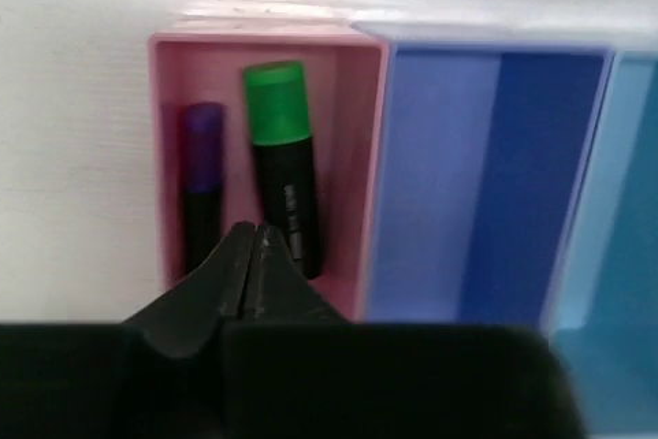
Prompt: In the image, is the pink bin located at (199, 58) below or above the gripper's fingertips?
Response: above

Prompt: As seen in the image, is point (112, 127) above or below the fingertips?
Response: above

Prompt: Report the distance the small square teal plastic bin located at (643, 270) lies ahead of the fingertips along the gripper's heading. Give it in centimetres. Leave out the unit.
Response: 4

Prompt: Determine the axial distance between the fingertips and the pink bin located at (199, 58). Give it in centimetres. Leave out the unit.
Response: 10

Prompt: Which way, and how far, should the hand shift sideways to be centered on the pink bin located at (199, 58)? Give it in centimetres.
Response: 3 to the left

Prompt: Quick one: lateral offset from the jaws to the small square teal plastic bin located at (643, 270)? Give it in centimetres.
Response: 18 to the right

